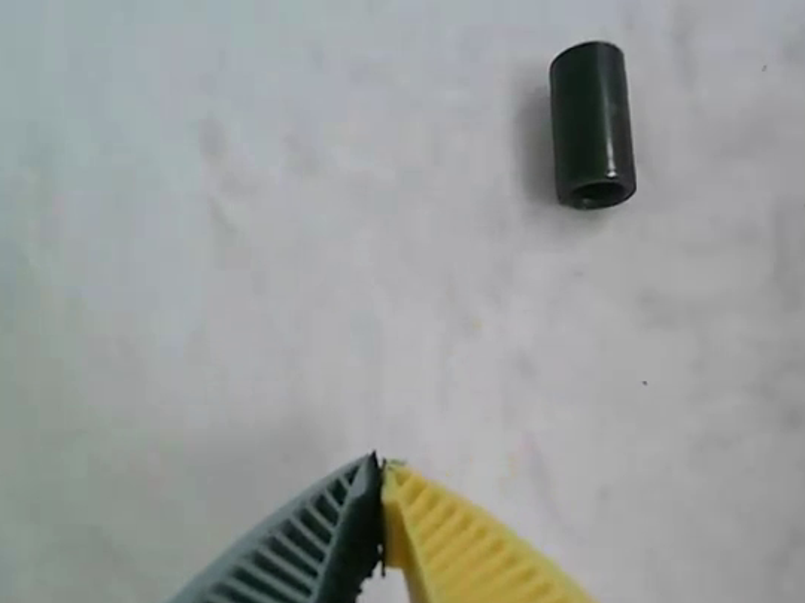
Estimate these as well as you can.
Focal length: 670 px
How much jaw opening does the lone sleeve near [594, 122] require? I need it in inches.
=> ~0.7 inches
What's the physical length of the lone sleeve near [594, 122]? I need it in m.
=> ~0.041 metres
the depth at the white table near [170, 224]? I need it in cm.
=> ~17.3 centimetres
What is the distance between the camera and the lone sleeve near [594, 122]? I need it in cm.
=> ~16.3 centimetres
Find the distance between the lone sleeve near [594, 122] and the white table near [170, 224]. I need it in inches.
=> ~4.3 inches
